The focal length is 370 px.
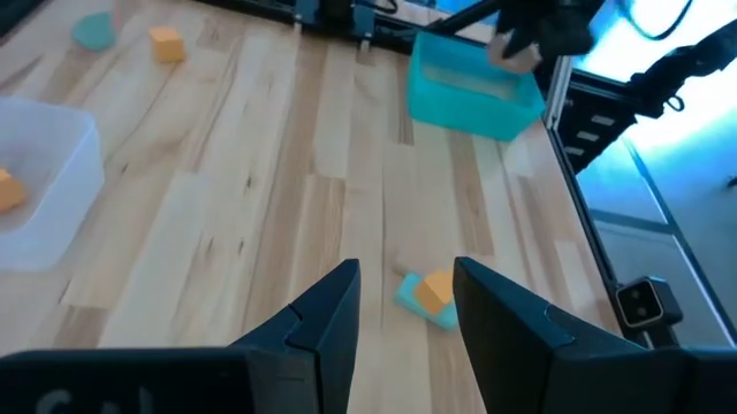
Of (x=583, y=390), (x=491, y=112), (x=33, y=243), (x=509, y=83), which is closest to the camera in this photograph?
(x=583, y=390)

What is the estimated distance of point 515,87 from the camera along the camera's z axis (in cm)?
58.0

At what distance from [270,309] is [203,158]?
18.4 cm

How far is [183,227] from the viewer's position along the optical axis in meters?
0.347

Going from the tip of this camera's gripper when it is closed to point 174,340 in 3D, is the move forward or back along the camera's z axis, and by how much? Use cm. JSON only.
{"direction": "forward", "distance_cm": 18.1}

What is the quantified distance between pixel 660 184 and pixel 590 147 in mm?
1717

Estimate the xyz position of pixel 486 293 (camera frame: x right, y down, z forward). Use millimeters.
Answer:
(25, 18, 81)

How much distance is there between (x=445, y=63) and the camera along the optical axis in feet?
1.890

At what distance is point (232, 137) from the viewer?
42.4 cm

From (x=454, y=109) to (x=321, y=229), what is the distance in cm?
26.0

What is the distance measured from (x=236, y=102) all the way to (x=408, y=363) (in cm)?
35.8

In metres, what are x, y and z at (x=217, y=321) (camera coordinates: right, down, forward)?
(-0.128, 0.091, 0.308)

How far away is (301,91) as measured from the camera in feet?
1.640

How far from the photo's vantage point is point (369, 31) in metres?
0.588

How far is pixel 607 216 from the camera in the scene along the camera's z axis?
5.803ft

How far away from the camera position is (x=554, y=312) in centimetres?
7.1

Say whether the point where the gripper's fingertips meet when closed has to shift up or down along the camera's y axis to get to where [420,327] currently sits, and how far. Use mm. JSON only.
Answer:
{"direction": "down", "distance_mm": 91}

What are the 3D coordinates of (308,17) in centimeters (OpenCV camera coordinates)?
(-9.9, -29.8, 57.2)

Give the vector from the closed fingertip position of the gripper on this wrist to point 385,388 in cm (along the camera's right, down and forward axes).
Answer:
(0.1, 13.0, 20.3)

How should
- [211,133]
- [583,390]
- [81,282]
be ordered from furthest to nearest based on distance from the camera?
[211,133] > [81,282] > [583,390]

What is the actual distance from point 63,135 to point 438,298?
36.1 centimetres

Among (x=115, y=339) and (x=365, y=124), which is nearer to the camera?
(x=115, y=339)

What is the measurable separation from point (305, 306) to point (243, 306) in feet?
0.891

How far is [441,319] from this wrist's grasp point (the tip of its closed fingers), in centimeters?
25.7

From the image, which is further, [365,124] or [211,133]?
[365,124]

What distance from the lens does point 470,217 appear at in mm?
449

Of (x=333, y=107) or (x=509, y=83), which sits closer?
(x=333, y=107)
